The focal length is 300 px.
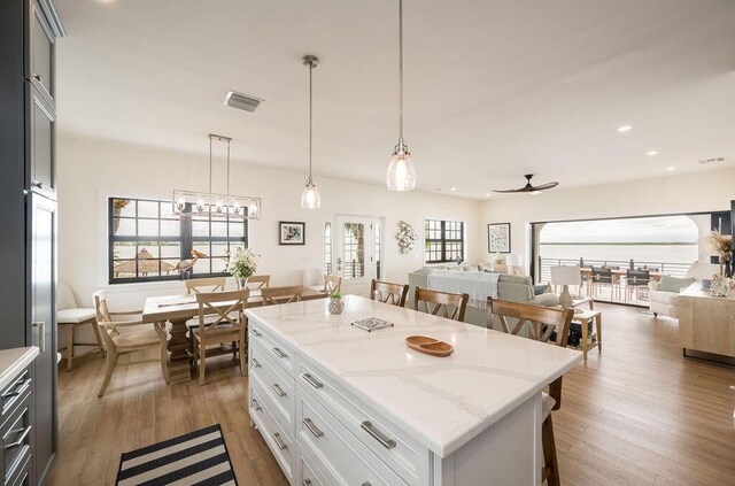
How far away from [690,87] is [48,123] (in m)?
4.70

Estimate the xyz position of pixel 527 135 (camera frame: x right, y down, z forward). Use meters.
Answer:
(1.94, -1.31, 3.63)

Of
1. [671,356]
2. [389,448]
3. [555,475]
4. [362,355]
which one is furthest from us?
[671,356]

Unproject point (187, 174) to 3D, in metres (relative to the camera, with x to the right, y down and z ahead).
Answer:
(-2.71, -1.04, 4.51)

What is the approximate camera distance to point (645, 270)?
265 inches

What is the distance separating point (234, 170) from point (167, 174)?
934mm

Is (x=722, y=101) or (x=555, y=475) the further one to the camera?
(x=722, y=101)

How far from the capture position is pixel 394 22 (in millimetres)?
1797

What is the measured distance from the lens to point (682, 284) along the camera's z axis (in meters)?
5.27

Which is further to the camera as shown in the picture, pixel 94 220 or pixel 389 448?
pixel 94 220

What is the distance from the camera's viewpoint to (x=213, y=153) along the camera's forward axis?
437cm

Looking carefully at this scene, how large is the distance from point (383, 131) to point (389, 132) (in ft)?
0.30

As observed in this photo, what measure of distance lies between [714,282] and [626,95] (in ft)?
8.97

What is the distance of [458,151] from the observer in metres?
4.27

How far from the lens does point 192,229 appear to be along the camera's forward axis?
4602mm

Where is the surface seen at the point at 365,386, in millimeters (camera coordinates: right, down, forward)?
(-6, 513, 1068)

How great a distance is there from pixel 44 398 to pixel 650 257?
1062 centimetres

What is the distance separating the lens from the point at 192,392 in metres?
2.88

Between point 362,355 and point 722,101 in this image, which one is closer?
point 362,355

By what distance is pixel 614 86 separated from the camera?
8.20 ft

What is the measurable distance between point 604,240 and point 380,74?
28.3ft

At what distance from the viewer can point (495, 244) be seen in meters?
8.63

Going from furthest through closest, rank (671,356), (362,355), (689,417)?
(671,356), (689,417), (362,355)
